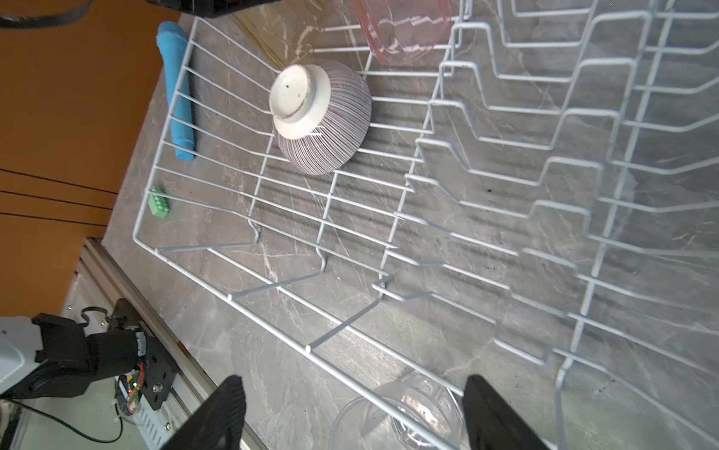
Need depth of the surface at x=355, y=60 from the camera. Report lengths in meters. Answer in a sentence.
Seen from the camera, the surface at x=355, y=60 lies at a depth of 0.340 meters.

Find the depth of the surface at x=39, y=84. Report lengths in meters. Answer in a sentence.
The camera is separated from the surface at x=39, y=84 by 0.476 meters.

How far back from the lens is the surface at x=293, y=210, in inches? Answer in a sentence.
The camera is separated from the surface at x=293, y=210 by 13.2 inches.

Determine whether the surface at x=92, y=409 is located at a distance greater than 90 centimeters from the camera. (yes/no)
No.

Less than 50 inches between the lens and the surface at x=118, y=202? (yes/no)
Yes.

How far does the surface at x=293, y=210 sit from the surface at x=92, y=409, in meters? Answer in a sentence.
A string stretched from the surface at x=92, y=409 to the surface at x=293, y=210 would measure 0.545 meters.

